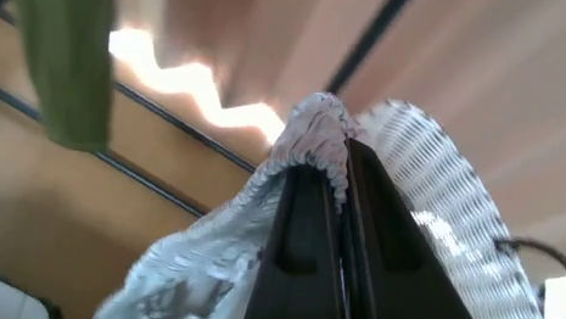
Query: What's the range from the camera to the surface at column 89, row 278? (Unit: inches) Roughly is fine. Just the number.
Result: 28
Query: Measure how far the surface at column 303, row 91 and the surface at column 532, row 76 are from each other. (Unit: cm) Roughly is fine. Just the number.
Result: 45
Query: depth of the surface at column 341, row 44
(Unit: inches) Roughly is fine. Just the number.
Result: 29
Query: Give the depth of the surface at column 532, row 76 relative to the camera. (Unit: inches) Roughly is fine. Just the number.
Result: 26
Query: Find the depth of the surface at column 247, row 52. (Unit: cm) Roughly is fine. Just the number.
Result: 84
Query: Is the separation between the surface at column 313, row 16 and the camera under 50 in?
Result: Yes.
